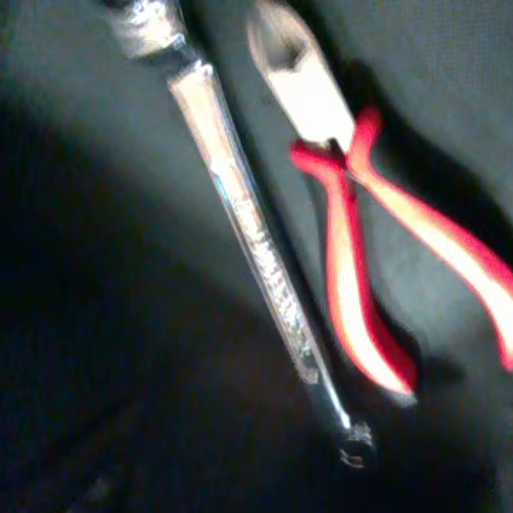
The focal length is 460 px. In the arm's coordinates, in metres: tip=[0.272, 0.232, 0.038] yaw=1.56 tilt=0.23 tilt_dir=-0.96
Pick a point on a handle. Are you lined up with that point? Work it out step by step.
Handle: pixel (378, 356)
Where the gripper would land: (346, 318)
Error right in the image ~ 0.009 m
Error up in the image ~ -0.013 m
Image right, in the arm's axes = (cos(yaw), sin(yaw)) = (cos(1.56), sin(1.56)) = (0.011, 1.000)
Image up, in the arm's axes = (-sin(yaw), cos(yaw)) = (-1.000, 0.011)
Move = error right * image right + error up * image up = 0.009 * (0.011, 1.000) + (-0.013) * (-1.000, 0.011) = (0.013, 0.009) m
Goal = tip + move = (0.272, 0.232) + (0.013, 0.009) = (0.285, 0.241) m
Length of the move = sqrt(0.013**2 + 0.009**2) = 0.016 m
Lined up (within 0.02 m)? 0.016 < 0.02, so yes
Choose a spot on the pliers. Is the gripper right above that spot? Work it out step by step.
Pliers: pixel (287, 52)
Where the gripper would land: (346, 318)
Error right in the image ~ -0.015 m
Error up in the image ~ 0.065 m
Image right, in the arm's axes = (cos(yaw), sin(yaw)) = (cos(1.56), sin(1.56)) = (0.011, 1.000)
Image up, in the arm's axes = (-sin(yaw), cos(yaw)) = (-1.000, 0.011)
Move = error right * image right + error up * image up = -0.015 * (0.011, 1.000) + 0.065 * (-1.000, 0.011) = (-0.065, -0.014) m
Goal = tip + move = (0.272, 0.232) + (-0.065, -0.014) = (0.207, 0.218) m
Length of the move = sqrt((-0.065)**2 + (-0.014)**2) = 0.066 m
Lined up (within 0.02 m)? 0.066 >= 0.02, so no
